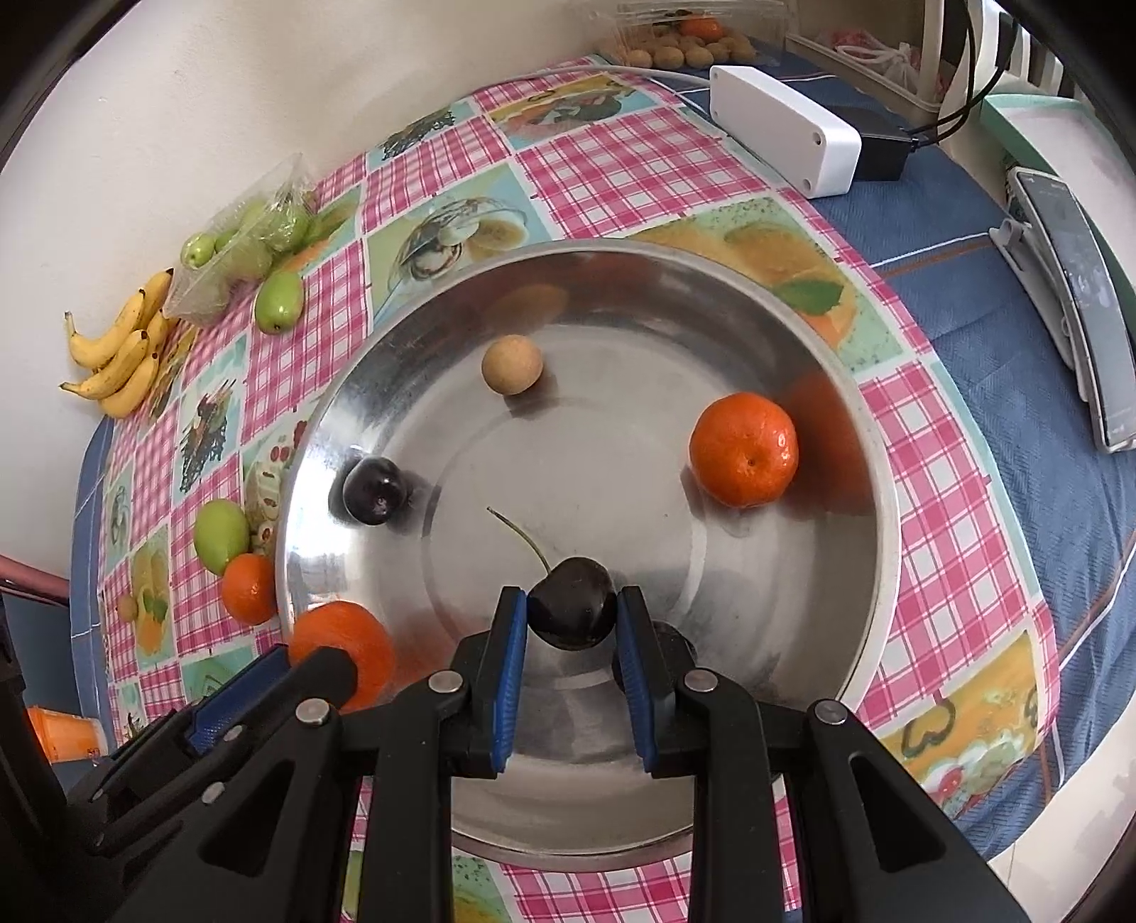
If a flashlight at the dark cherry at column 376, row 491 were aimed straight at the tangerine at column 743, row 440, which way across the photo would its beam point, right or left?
right

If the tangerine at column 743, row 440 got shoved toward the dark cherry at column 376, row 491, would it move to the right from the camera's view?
no

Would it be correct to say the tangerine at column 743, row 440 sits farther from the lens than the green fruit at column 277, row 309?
no

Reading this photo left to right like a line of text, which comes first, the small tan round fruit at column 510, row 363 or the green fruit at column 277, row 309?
the green fruit

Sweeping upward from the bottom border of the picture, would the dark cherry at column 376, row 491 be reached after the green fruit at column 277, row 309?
no

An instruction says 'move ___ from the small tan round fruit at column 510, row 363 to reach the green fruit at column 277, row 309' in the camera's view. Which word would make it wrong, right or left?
right

